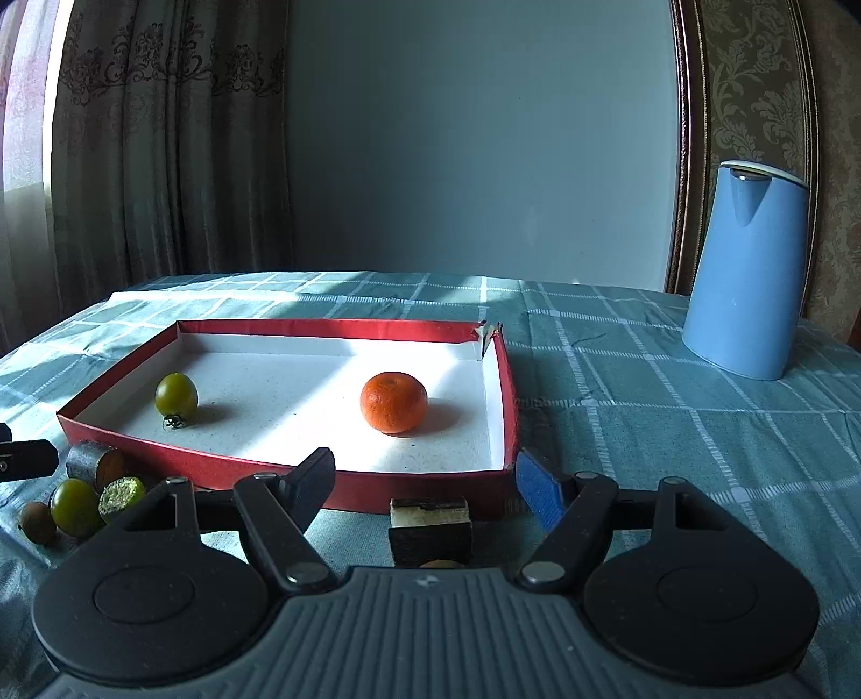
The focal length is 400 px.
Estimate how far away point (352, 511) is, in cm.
19.8
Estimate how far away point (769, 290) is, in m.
0.302
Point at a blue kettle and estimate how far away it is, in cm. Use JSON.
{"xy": [748, 269], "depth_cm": 31.3}
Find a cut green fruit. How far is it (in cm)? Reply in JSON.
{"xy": [121, 498], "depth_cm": 15.6}
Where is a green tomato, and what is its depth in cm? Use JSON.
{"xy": [176, 394], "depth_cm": 25.0}
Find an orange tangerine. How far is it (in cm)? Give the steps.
Location: (394, 402)
Edges: (360, 404), (428, 404)
Size in pixels = 428 - 360 = 68 px
Physical size ~ 4.4 cm
Depth = focal length * physical size / size in pixels = 400 * 4.4 / 68 = 25.9 cm
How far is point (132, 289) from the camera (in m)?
0.630
